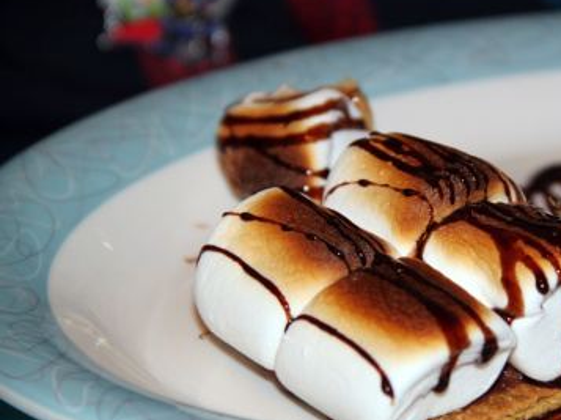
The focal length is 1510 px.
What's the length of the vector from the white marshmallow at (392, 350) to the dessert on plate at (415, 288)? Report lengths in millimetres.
15 mm
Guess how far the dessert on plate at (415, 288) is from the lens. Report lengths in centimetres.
24.7 cm
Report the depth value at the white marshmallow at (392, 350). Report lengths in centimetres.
23.5 cm
